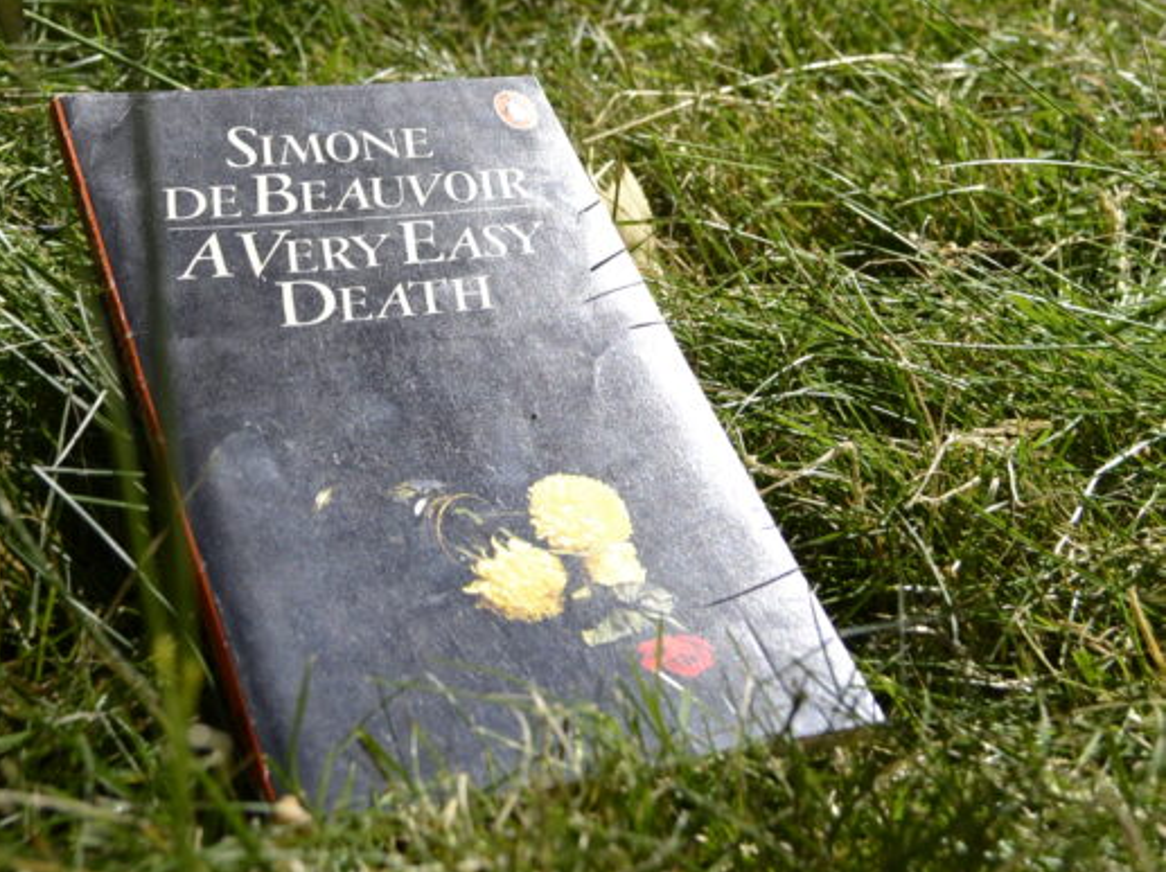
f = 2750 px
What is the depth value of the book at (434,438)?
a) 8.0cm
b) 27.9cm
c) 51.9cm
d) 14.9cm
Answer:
c)
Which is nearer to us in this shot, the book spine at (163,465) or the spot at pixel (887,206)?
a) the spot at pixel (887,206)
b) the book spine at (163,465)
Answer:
b)
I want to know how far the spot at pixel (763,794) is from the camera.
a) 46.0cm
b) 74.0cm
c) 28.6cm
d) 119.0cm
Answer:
a)
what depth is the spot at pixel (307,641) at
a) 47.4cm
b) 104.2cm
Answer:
a)
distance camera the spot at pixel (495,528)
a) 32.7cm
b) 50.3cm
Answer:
b)
